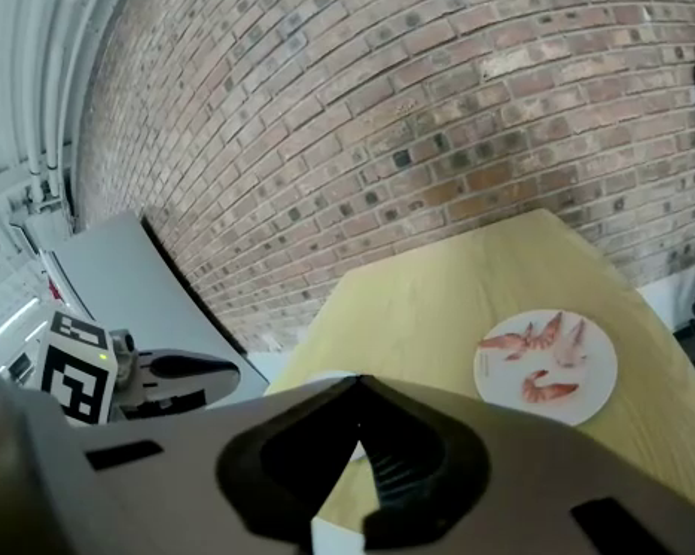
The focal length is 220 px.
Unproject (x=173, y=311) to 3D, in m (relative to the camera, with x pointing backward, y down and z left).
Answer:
(-1.103, 0.205, 0.995)

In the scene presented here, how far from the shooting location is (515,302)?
281mm

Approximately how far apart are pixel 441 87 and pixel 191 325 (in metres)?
1.557

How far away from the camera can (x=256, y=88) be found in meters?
0.503

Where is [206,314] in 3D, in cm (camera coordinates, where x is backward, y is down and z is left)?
(-137.0, 25.7, 95.1)

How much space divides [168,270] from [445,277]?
1.417 meters

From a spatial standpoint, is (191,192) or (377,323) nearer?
(377,323)

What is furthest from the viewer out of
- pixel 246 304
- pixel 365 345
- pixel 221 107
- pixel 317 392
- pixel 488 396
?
pixel 246 304

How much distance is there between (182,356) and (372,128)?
1.934 feet

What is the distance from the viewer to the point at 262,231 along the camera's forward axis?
79.5 centimetres

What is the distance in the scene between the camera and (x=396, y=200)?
574mm

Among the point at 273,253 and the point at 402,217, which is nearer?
the point at 402,217

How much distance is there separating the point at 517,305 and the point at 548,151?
16.35 inches

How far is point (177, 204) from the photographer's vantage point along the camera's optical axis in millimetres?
889

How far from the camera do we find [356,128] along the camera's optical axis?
0.500m

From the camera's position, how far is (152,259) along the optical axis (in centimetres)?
104.8

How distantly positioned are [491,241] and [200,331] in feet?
4.887

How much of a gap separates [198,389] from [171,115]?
40.57 inches

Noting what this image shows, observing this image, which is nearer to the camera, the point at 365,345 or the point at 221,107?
the point at 365,345

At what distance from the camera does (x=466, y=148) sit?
0.440 meters

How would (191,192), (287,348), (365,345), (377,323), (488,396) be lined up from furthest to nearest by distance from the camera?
(287,348) > (191,192) > (377,323) > (365,345) > (488,396)

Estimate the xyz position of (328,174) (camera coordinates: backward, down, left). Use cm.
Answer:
(-59.6, -29.1, 5.7)

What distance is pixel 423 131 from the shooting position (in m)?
0.454
